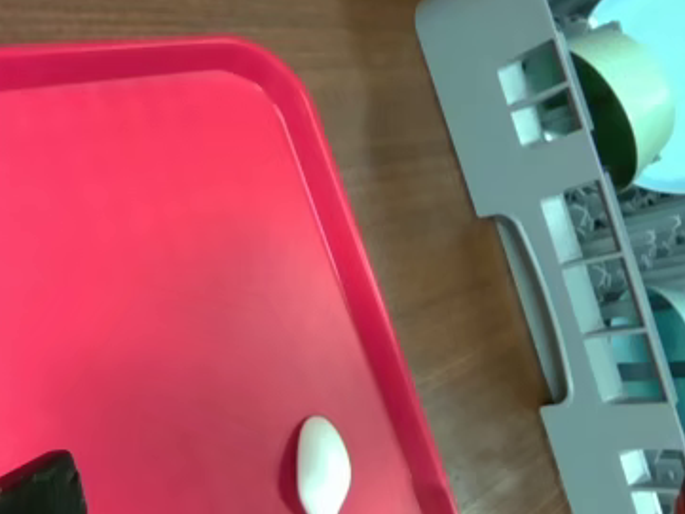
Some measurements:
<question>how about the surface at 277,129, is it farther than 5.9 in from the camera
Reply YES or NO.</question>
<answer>YES.</answer>
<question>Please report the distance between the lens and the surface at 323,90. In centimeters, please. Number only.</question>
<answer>39.0</answer>
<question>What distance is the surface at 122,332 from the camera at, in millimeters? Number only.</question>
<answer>286</answer>
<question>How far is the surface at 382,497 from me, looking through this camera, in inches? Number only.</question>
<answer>13.9</answer>
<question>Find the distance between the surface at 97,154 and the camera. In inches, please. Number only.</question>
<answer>11.6</answer>
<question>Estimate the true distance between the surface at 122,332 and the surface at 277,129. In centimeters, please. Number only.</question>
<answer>14.5</answer>
